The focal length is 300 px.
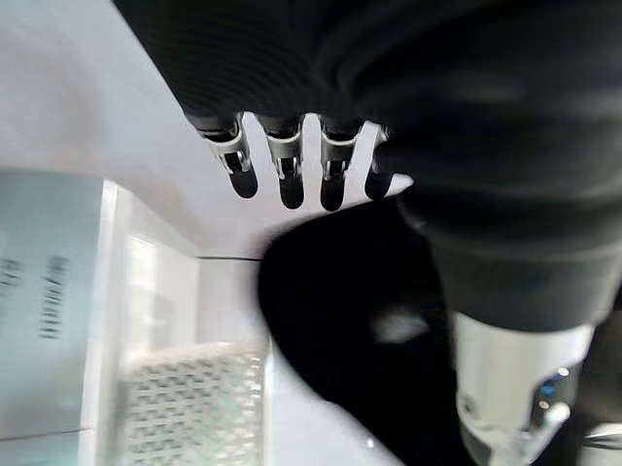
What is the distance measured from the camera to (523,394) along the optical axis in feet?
0.347

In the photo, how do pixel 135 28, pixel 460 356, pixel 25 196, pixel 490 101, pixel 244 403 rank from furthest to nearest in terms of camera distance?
pixel 244 403
pixel 25 196
pixel 460 356
pixel 135 28
pixel 490 101

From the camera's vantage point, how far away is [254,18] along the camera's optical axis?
57 mm

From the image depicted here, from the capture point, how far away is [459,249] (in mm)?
72

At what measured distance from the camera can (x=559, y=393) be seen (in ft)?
0.327

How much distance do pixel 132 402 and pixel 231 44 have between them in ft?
1.113

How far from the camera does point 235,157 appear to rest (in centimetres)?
14.9

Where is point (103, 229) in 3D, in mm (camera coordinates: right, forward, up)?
(-179, 257, 17)

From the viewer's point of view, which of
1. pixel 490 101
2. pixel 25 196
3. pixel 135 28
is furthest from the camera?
pixel 25 196

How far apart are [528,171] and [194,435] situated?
35.9 centimetres

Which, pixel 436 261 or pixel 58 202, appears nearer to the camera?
pixel 436 261

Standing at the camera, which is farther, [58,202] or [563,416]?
[58,202]

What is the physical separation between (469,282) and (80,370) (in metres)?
0.287

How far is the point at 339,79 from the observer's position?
0.212 ft

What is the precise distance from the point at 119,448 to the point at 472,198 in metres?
0.370

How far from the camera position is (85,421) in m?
0.243

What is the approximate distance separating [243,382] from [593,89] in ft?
1.140

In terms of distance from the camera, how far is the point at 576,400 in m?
0.249

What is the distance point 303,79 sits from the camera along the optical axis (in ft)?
0.229

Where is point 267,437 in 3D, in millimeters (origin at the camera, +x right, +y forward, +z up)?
(-53, 324, -199)

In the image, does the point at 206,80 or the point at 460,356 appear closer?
the point at 206,80

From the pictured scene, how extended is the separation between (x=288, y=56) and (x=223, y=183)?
0.753 m

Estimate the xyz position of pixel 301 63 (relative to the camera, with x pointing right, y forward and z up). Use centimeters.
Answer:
(-0.3, 6.3, 3.8)
